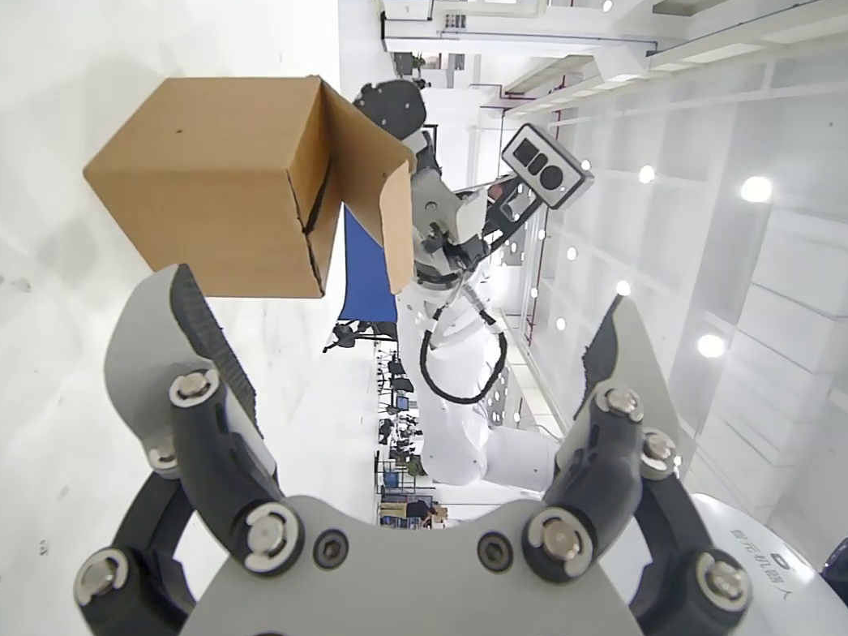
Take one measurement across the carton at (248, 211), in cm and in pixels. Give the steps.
True size ≈ 10.9 cm
Opposite edges: (248, 77), (248, 297)
Apparent size = 297 - 77 = 220 px
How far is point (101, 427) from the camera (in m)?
0.153
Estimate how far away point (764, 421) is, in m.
3.535
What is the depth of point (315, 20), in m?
0.472
